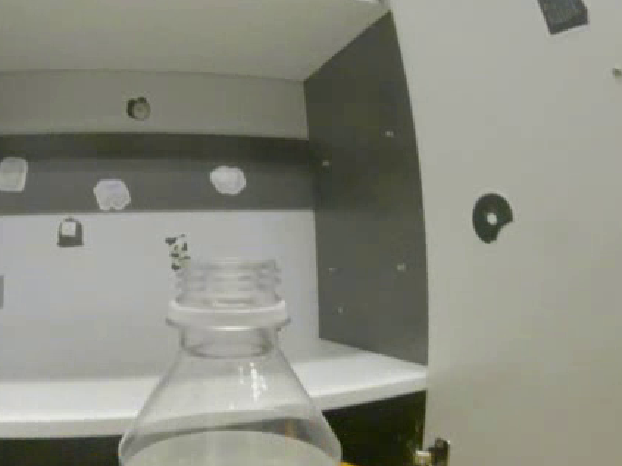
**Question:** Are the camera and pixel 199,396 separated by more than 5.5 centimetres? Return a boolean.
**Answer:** true

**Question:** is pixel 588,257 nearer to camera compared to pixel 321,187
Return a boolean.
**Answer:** true

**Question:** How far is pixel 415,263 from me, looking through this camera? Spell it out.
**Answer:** forty-five centimetres

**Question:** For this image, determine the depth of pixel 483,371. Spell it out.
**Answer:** thirty-five centimetres

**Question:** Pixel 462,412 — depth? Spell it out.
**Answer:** thirty-seven centimetres

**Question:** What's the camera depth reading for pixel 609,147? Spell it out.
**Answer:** twenty-five centimetres

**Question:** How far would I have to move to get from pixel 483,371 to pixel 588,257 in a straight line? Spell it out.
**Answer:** fourteen centimetres

